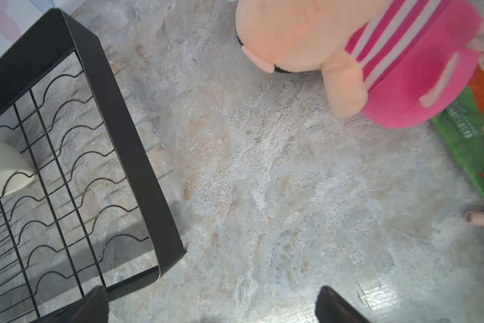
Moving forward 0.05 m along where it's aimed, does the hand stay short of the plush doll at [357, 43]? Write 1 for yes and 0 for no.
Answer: 1
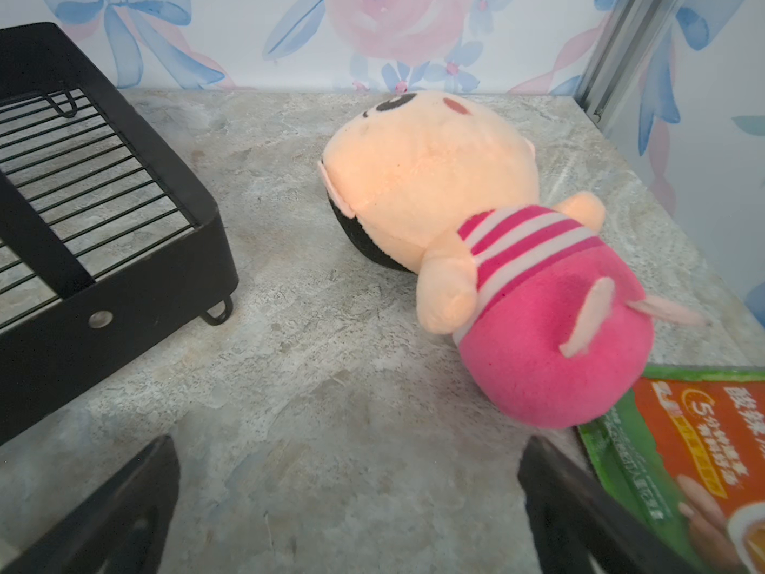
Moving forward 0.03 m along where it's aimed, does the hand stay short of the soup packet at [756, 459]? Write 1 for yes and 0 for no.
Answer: 1
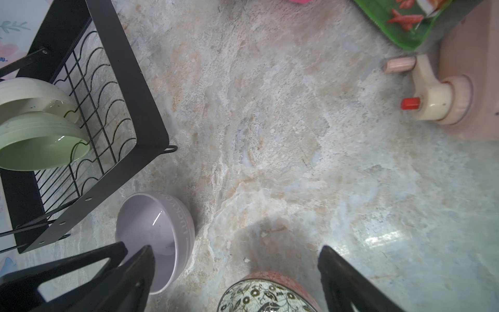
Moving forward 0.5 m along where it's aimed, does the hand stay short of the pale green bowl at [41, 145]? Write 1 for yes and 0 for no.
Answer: 0
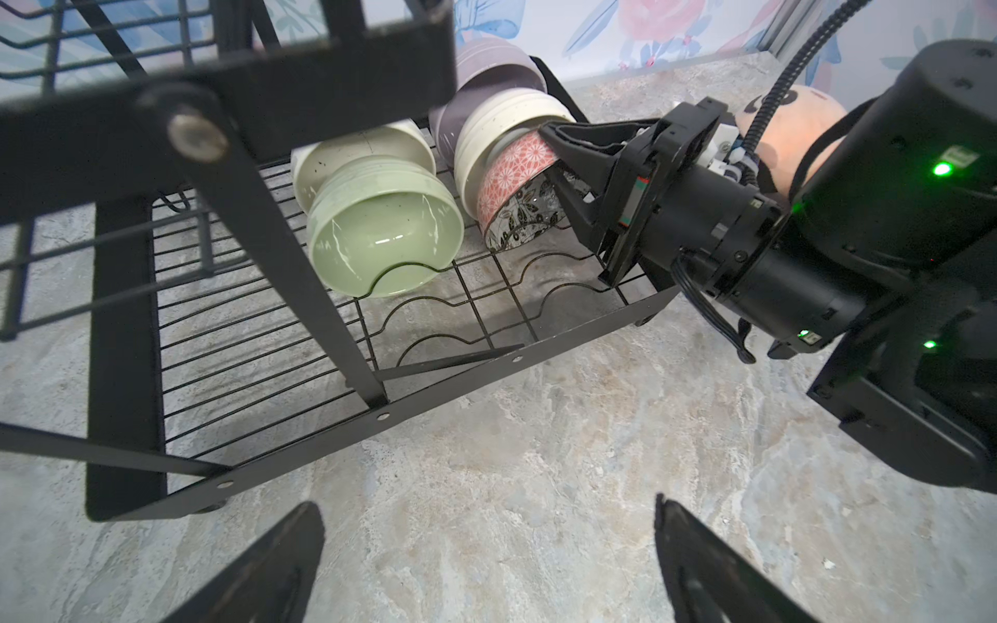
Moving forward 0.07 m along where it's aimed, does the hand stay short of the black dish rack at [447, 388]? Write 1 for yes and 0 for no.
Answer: 1
